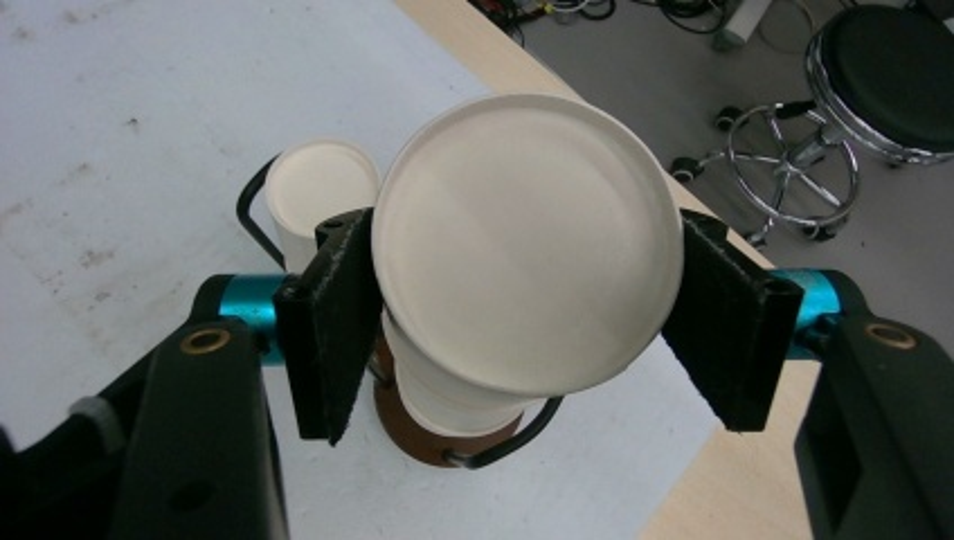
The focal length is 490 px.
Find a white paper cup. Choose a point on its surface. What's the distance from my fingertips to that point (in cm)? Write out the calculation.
Where the fingertips would meet: at (515, 297), depth ≈ 11.2 cm
White paper cup: at (322, 174), depth ≈ 23.2 cm
Ahead = object depth - fingertip depth = 23.2 - 11.2 = 12.0 cm
Right of the fingertips ≈ -8.2 cm
Down from the fingertips ≈ -5.2 cm
Straight-line distance = √(ahead² + right² + down²) = √(12.0² + (-8.2)² + (-5.2)²) = 15.4 cm
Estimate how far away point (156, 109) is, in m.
0.395
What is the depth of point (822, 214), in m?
1.285
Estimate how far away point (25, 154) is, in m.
0.369
